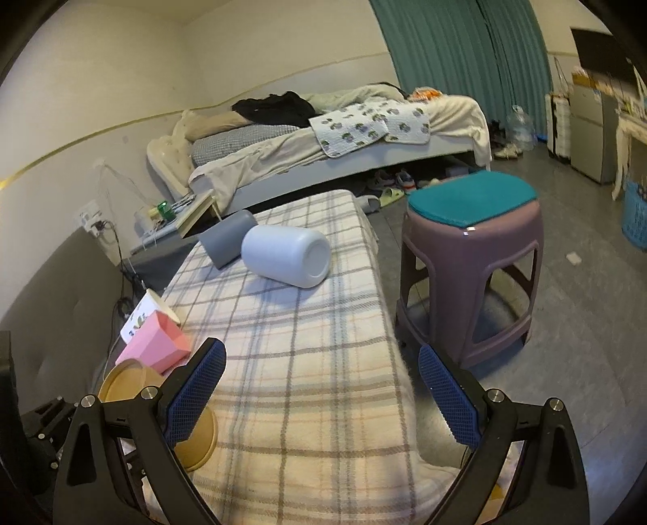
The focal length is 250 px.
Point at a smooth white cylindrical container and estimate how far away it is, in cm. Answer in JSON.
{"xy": [293, 256], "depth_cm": 26.7}
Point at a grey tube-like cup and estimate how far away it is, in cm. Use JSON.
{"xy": [221, 241], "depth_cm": 39.0}
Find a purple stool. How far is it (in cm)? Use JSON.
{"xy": [461, 259], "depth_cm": 39.6}
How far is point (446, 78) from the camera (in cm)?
206.4
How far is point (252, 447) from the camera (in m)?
0.163
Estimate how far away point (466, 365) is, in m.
0.522
